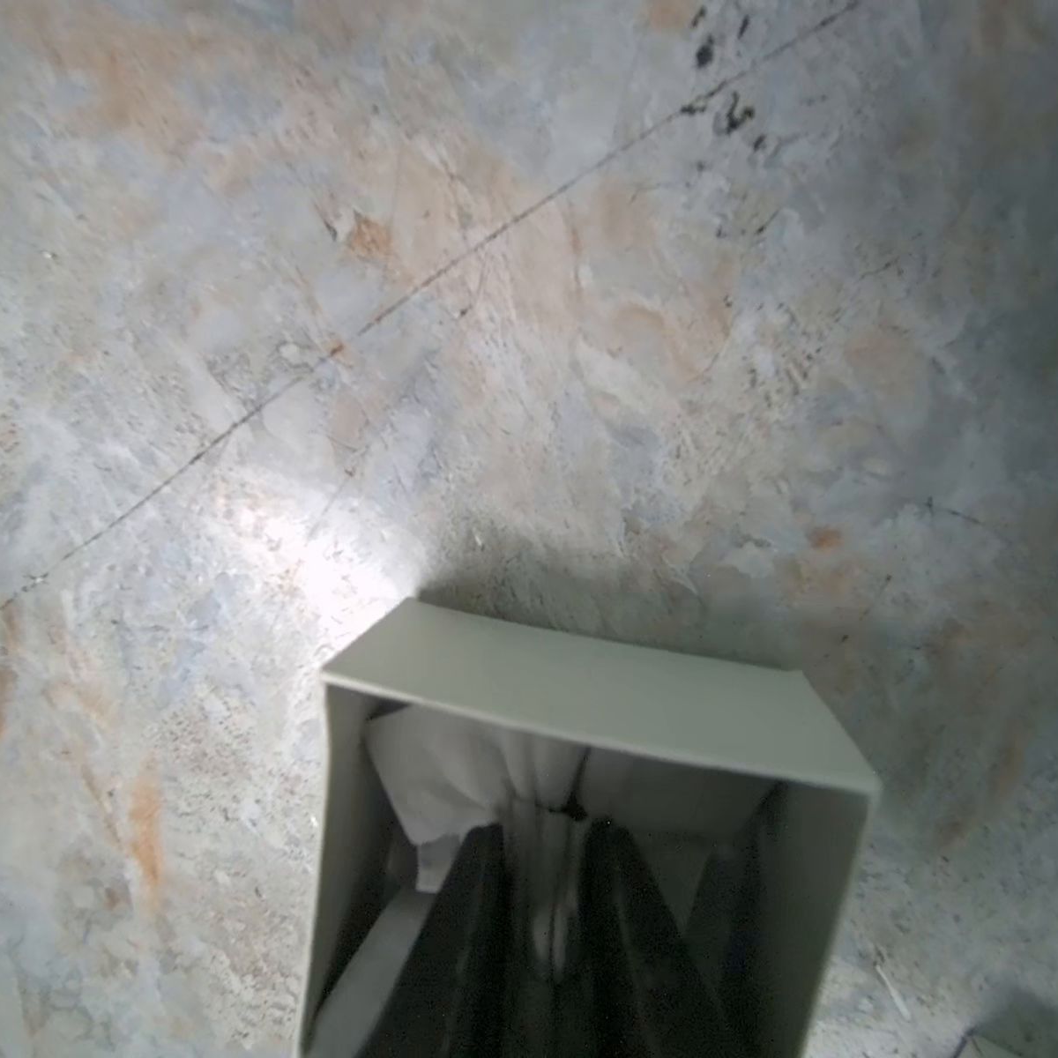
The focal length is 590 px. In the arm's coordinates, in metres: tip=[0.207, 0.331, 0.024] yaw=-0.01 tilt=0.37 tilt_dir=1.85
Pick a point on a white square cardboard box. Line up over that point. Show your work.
White square cardboard box: at (423, 651)
Going straight down, the gripper lands at: (539, 862)
Gap right in the picture: about -0.019 m
Gap up in the picture: about 0.031 m
Picture right, in the arm's axes = (cos(yaw), sin(yaw)) = (cos(-0.01), sin(-0.01)) = (1.000, -0.010)
Picture up, in the arm's axes = (-sin(yaw), cos(yaw)) = (0.010, 1.000)
Move = gap right * picture right + gap up * picture up = -0.019 * (1.000, -0.010) + 0.031 * (0.010, 1.000) = (-0.019, 0.031) m
New position = tip + move = (0.207, 0.331) + (-0.019, 0.031) = (0.188, 0.362) m
Distance to move = sqrt((-0.019)^2 + 0.031^2) = 0.036 m
Lined up already (within 0.02 m)? 0.036 >= 0.02, so no
